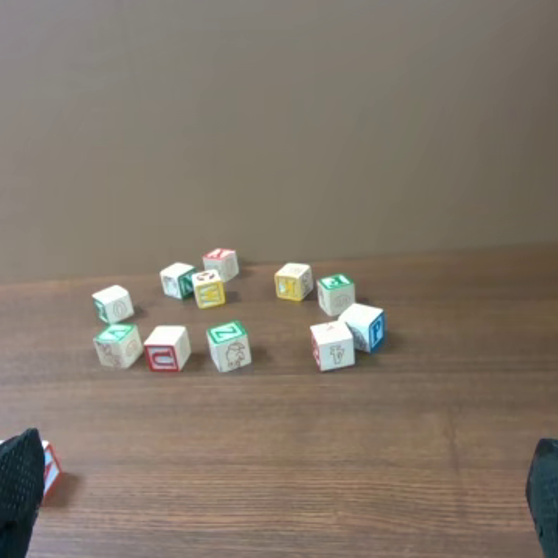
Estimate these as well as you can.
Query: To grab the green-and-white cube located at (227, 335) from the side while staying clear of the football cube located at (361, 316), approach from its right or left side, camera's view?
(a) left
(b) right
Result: (a) left
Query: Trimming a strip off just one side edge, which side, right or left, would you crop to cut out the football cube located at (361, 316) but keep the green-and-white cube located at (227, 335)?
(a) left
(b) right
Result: (b) right
